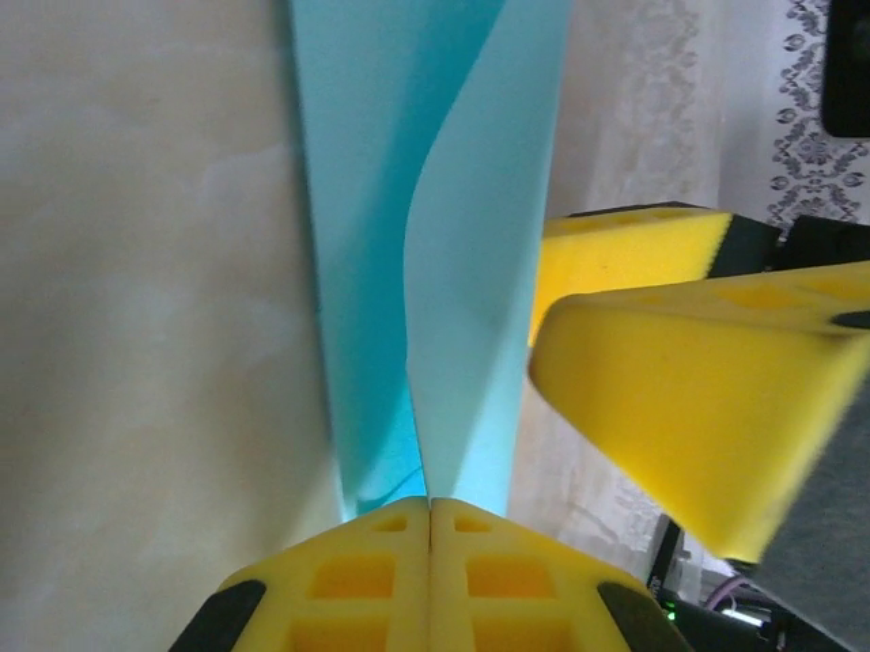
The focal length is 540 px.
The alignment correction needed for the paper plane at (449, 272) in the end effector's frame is 0.003m to the right and 0.039m up.
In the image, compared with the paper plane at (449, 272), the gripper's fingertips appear lower.
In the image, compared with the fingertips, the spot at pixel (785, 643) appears lower.
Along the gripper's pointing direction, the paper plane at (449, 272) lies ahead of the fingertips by 0.023m.
